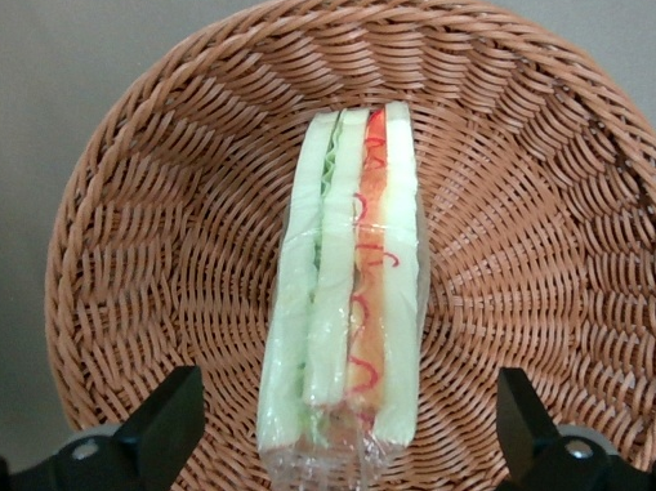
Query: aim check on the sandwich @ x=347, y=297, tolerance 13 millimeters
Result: Nope
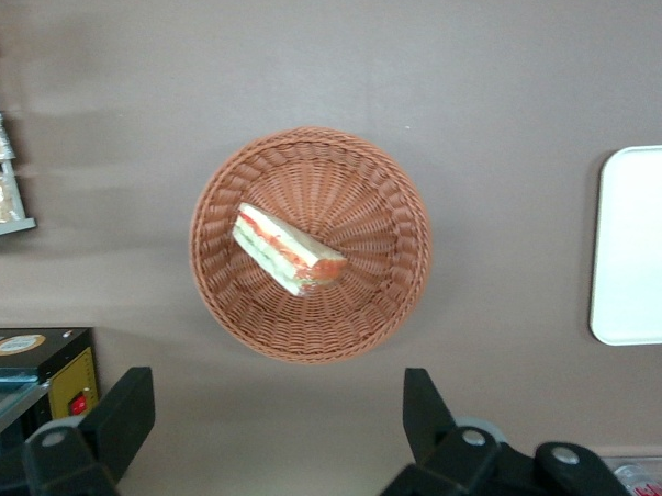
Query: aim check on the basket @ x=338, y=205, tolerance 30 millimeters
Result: Nope
